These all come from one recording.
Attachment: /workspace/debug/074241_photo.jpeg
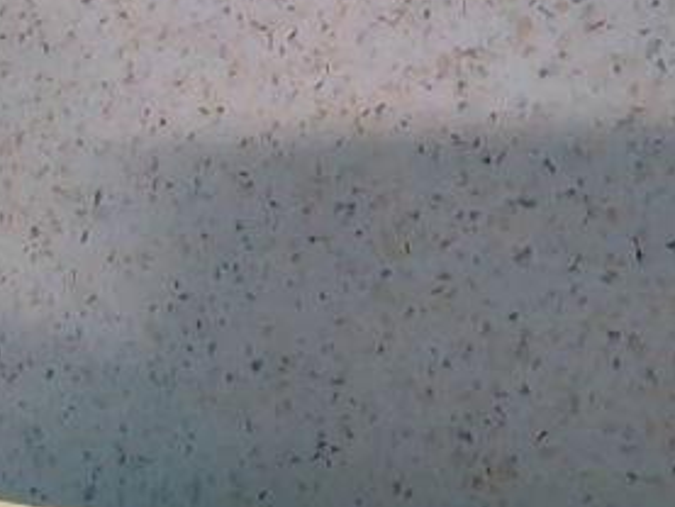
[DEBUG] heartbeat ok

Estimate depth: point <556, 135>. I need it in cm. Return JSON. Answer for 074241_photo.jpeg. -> {"result_cm": 20.5}
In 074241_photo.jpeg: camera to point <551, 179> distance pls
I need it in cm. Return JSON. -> {"result_cm": 20.3}
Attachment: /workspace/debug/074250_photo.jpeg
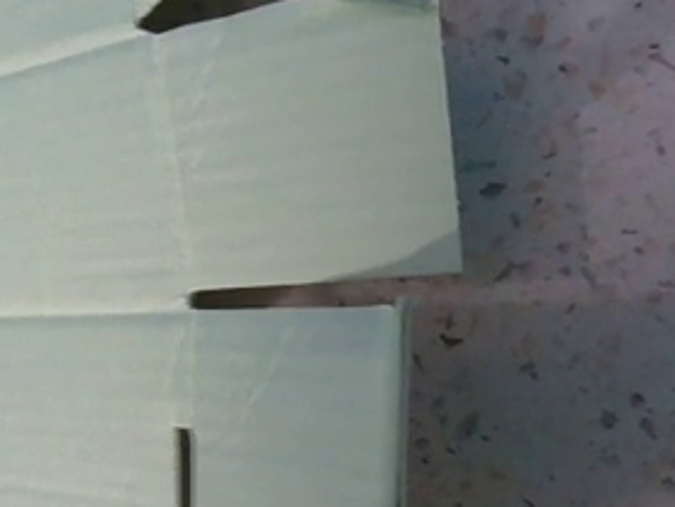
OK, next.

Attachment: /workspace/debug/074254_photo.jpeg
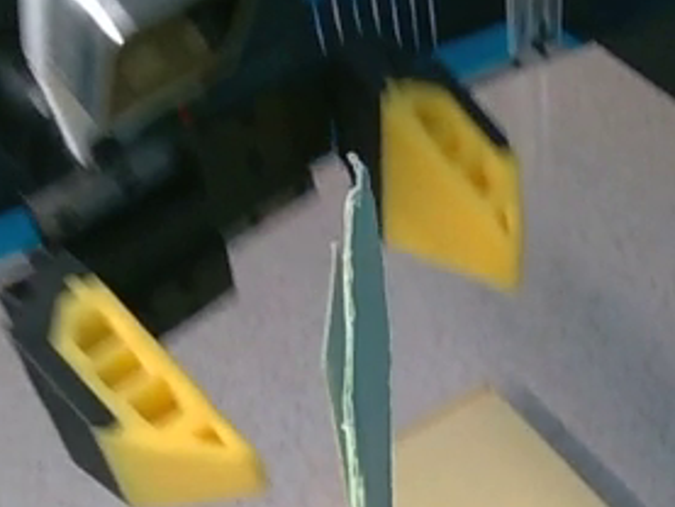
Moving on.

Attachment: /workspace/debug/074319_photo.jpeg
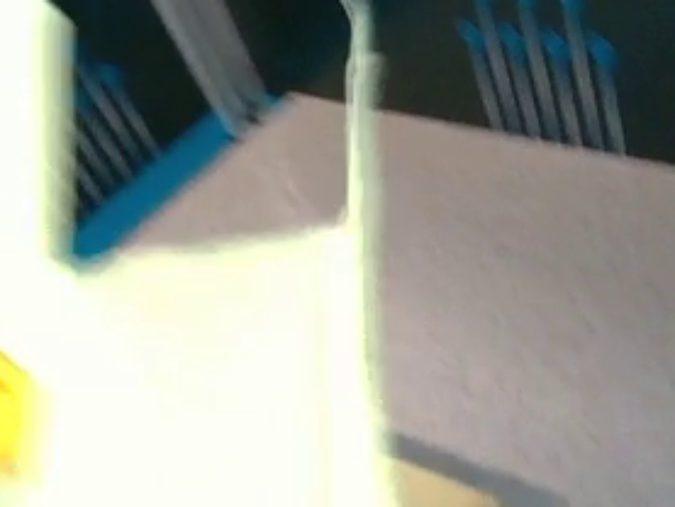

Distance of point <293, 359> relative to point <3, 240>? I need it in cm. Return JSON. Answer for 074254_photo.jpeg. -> {"result_cm": 31.3}
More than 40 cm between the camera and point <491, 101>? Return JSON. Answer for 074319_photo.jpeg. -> {"result": true}
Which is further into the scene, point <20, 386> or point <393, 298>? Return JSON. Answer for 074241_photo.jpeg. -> {"result": "point <20, 386>"}
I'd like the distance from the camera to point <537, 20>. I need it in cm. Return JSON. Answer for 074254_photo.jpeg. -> {"result_cm": 93.3}
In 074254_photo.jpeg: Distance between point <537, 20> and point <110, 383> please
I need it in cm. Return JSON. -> {"result_cm": 78.6}
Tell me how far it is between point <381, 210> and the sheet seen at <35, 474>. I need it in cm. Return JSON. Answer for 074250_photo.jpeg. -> {"result_cm": 8.6}
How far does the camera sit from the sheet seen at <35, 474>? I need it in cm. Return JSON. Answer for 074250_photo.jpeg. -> {"result_cm": 17.4}
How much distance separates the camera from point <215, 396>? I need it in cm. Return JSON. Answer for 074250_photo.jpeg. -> {"result_cm": 15.0}
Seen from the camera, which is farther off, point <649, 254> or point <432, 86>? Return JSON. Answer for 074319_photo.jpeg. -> {"result": "point <432, 86>"}
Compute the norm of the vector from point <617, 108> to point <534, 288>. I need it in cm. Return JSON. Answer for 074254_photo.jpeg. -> {"result_cm": 22.6}
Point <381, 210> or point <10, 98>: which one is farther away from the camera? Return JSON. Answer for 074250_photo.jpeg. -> {"result": "point <10, 98>"}
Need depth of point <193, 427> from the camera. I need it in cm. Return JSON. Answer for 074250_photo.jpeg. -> {"result_cm": 15.2}
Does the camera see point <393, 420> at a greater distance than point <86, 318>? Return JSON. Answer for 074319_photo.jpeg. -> {"result": true}
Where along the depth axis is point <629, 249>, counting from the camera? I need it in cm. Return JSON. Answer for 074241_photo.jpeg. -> {"result_cm": 18.9}
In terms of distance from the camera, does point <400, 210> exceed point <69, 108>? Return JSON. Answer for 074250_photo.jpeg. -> {"result": false}
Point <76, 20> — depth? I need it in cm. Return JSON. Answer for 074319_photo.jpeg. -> {"result_cm": 87.2}
